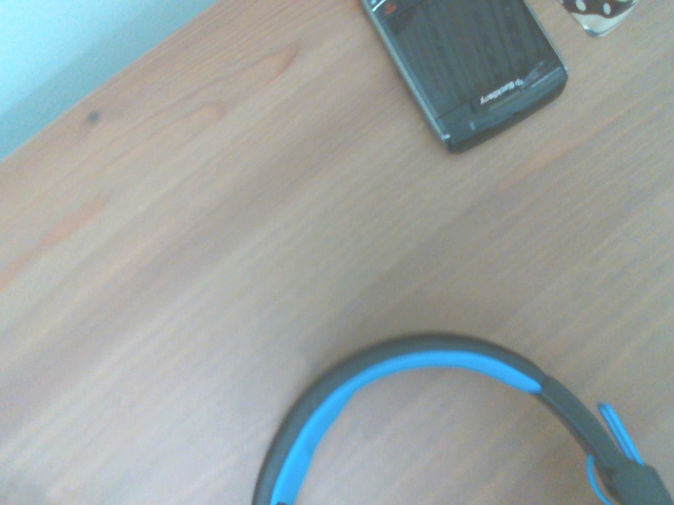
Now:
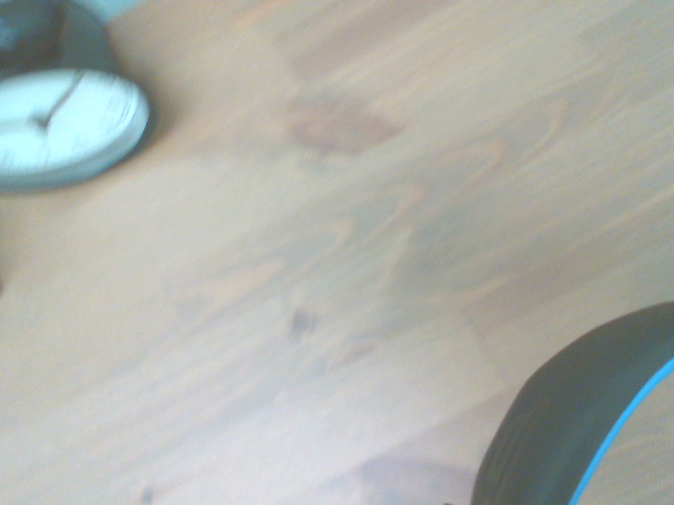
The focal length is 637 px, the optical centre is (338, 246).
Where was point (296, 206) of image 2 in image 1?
out of view
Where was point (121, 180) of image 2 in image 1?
out of view
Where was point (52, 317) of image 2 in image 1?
out of view
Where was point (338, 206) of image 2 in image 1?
out of view
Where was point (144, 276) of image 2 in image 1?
out of view
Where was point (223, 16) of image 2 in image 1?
out of view
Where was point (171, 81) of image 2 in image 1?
out of view
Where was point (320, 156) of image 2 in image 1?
out of view
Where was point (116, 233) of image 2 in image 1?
out of view
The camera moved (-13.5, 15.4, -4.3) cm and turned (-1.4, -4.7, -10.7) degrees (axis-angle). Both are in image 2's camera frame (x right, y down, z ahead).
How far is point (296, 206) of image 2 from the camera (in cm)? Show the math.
In image 1: out of view, so can't triangulate
Estimated depth ≈ 32.3 cm
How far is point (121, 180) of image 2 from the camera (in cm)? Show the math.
In image 1: out of view, so can't triangulate
Estimated depth ≈ 33.8 cm
